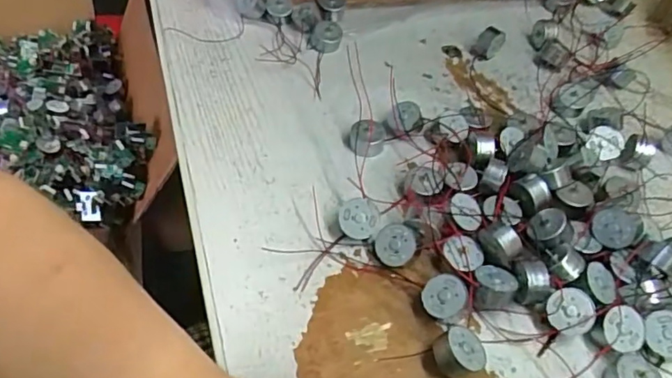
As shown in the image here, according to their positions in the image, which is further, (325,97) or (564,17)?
(564,17)

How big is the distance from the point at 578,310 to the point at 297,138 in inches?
7.99

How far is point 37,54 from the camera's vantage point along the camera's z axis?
695mm

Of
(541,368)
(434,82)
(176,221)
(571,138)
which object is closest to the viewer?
(541,368)

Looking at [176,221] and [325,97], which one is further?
[176,221]

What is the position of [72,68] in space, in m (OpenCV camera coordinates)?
(-0.347, -0.158, 0.701)

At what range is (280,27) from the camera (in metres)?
0.45

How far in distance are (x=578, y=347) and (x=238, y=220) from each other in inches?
7.94

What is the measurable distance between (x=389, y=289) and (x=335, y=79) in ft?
0.60

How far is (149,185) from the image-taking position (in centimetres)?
56.3

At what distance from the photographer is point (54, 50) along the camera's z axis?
695mm

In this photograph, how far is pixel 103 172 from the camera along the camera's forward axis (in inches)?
21.98

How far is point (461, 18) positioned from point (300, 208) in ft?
0.85

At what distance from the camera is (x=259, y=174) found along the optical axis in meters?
0.35

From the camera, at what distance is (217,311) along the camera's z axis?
0.28 metres

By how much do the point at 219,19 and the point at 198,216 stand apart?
0.21 m

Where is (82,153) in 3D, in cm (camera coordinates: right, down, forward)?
(-27.0, -3.8, 56.9)

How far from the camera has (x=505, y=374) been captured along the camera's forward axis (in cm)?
27.2

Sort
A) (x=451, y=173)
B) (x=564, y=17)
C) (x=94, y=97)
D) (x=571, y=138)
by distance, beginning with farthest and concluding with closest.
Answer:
(x=94, y=97), (x=564, y=17), (x=571, y=138), (x=451, y=173)

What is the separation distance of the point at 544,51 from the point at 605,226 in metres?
0.19

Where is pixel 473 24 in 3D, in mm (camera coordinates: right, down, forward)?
(123, -147, 475)

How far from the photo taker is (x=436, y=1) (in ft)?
1.61

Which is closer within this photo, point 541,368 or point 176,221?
point 541,368
